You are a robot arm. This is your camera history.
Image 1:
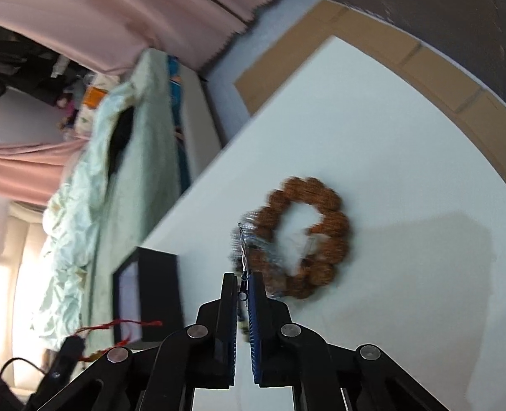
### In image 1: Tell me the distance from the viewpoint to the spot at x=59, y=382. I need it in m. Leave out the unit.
0.119

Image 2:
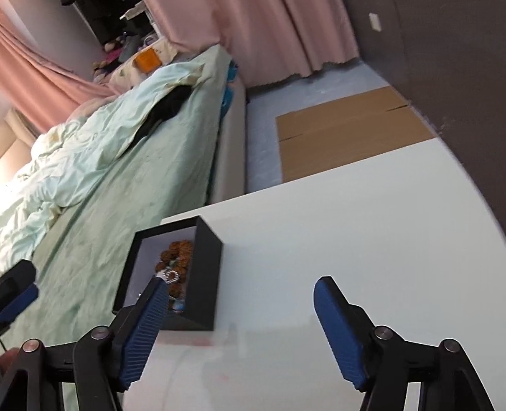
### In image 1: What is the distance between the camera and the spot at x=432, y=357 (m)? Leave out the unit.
0.101

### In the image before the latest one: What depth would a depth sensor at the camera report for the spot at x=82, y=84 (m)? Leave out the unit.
1.829

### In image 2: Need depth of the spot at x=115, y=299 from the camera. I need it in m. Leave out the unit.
0.247

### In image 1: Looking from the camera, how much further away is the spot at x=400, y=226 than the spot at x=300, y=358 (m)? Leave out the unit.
0.077

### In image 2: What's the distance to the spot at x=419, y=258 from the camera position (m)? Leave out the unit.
0.204

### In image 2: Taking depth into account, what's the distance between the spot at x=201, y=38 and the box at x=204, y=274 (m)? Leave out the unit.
1.466

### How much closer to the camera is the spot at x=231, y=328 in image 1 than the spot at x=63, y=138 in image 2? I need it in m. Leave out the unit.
1.052

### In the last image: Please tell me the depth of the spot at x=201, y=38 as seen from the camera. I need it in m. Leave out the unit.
1.254

